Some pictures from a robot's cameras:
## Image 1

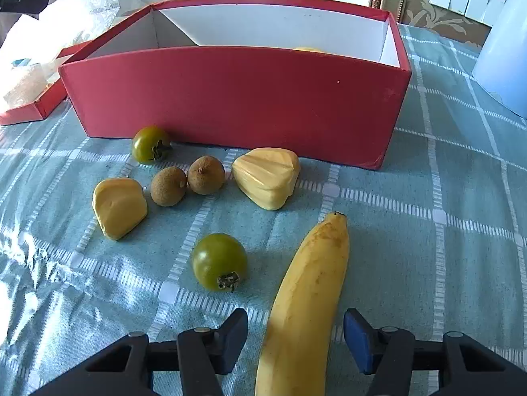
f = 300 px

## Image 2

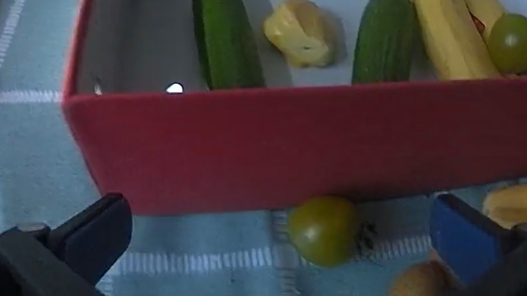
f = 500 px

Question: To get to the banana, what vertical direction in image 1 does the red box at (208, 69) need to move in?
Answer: Down.

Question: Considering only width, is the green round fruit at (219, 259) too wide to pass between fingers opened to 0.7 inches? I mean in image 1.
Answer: Yes.

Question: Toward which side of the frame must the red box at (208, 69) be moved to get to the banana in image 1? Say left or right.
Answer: Right.

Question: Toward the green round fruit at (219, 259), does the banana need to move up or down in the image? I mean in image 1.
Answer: Up.

